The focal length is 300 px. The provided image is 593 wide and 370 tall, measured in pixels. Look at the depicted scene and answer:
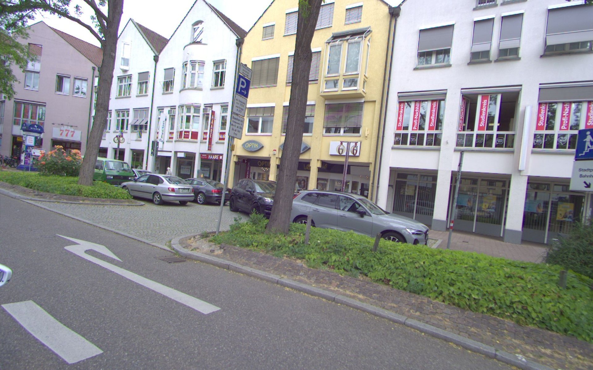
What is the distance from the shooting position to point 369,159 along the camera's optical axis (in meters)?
17.8

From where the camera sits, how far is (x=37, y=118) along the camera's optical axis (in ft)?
117

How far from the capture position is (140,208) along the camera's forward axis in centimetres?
1252

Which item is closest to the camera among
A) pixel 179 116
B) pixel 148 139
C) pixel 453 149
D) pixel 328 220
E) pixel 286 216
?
pixel 286 216

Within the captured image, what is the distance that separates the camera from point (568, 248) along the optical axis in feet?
22.0

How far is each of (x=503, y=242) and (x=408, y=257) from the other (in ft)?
38.2

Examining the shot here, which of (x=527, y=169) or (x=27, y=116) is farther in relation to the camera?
(x=27, y=116)

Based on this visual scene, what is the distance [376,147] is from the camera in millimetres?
17445

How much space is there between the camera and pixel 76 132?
3634 cm

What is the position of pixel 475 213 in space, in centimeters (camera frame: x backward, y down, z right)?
(-1709, 110, 997)

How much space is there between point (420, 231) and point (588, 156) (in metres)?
4.17

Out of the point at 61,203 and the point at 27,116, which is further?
the point at 27,116

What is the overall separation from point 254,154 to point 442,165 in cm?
1252

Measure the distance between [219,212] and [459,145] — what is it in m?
12.9

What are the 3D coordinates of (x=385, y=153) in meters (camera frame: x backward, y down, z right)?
(-17.19, -2.16, 4.97)

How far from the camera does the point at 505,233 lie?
53.8 feet

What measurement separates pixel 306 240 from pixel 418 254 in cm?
222

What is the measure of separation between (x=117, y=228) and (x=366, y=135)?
546 inches

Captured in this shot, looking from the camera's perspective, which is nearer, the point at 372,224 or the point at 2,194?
the point at 372,224

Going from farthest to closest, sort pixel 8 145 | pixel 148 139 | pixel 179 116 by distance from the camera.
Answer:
1. pixel 8 145
2. pixel 148 139
3. pixel 179 116

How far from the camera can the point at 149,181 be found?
49.5 feet

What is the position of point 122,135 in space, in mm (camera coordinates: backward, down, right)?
(-32781, -6010, -18910)

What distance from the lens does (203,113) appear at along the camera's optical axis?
24643 millimetres
